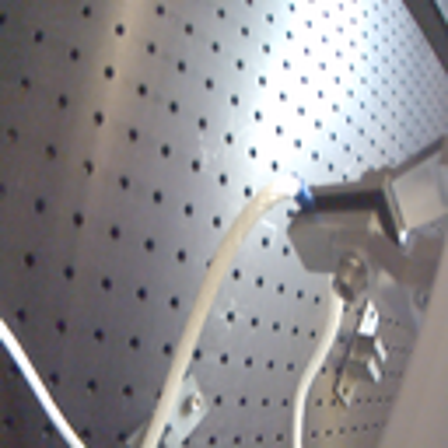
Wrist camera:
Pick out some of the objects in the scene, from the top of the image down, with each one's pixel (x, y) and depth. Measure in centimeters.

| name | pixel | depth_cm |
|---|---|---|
| white cable | [8, 341] | 17.4 |
| metal bracket | [365, 358] | 35.4 |
| metal bracket | [190, 407] | 24.3 |

